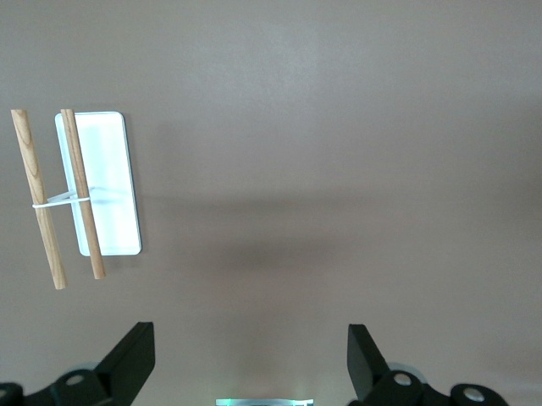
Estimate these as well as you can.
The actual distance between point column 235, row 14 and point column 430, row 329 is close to 25 inches.
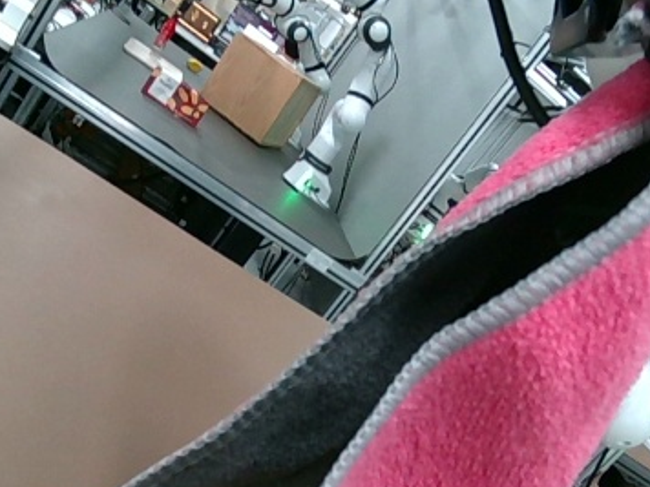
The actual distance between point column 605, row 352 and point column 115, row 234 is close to 49 inches.
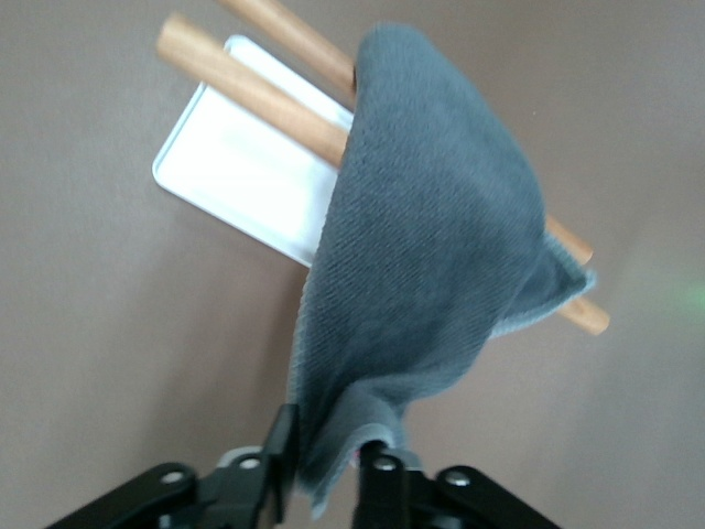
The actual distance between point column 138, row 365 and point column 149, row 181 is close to 4 inches.
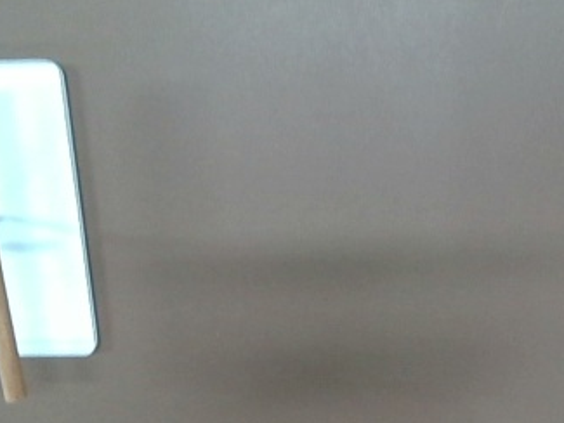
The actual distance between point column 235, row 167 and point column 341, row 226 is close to 4 inches.
